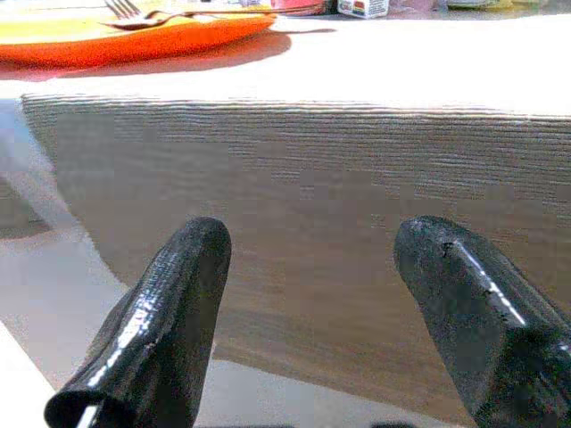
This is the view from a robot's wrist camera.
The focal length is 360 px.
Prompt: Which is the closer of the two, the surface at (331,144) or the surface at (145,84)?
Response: the surface at (331,144)

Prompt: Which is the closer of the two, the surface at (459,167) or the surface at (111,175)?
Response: the surface at (459,167)

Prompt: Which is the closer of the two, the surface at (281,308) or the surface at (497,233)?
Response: the surface at (497,233)

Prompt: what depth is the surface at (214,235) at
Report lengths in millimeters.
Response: about 90 millimeters

